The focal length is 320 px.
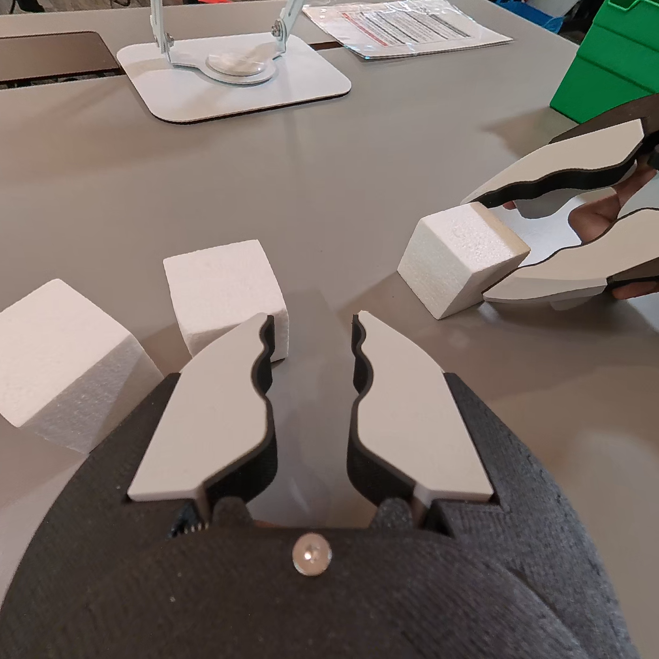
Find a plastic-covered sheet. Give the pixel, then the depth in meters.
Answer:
[402, 28], 0.503 meters

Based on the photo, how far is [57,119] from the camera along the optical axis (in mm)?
278

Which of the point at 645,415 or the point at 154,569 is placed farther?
the point at 645,415

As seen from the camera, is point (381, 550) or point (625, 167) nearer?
point (381, 550)

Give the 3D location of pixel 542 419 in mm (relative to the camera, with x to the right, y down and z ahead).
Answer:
(124, 54, 191)

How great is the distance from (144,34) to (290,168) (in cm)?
30.3

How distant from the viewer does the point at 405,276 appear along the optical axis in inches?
9.07

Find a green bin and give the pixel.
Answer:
(631, 53)

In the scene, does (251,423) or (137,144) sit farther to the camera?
(137,144)

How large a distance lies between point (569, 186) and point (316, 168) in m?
0.190

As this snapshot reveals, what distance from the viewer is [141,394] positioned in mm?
157

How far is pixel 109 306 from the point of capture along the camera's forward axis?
19.0 centimetres

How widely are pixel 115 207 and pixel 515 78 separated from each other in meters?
0.534

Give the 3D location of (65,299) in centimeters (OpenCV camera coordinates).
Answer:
(-11.5, -1.3, 13.3)

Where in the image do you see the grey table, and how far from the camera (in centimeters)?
(348, 171), 29.6 centimeters

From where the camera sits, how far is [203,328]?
0.446ft

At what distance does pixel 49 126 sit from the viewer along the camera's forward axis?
27.3 cm

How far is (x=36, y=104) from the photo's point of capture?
0.935 ft

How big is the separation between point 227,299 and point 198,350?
0.027 m

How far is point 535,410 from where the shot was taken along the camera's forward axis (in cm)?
19.4
